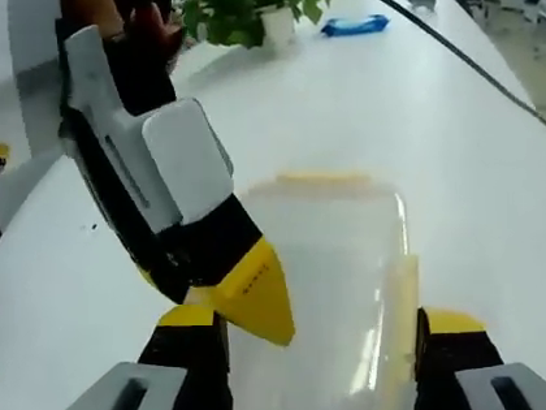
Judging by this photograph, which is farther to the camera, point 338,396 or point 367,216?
point 367,216

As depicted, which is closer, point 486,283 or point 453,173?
point 486,283

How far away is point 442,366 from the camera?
0.192 feet

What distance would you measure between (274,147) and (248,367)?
0.823 ft

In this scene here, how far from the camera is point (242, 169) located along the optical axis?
329 millimetres

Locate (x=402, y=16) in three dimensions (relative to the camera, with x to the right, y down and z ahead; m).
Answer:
(0.386, -0.588, 0.643)

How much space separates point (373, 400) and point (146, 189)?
0.561 feet

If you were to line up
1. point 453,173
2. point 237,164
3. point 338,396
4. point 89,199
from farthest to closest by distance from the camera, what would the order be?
point 89,199, point 237,164, point 453,173, point 338,396

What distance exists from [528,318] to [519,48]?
11.175ft

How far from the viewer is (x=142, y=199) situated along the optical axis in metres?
0.07

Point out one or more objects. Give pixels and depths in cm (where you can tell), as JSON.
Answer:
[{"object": "clear plastic container", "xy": [326, 310]}, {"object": "table", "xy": [437, 128], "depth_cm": 27.1}, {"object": "black cable", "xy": [476, 69]}, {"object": "yellow latch", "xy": [401, 303], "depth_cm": 17.0}]

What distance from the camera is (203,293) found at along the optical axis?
9.0 cm

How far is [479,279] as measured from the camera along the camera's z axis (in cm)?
15.6

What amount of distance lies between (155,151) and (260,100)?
1.355ft

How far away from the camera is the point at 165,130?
6.8cm

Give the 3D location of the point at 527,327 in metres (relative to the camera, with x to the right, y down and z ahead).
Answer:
(0.169, 0.093, 0.115)

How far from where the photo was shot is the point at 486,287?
0.489ft

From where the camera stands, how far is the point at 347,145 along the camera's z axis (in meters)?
0.30
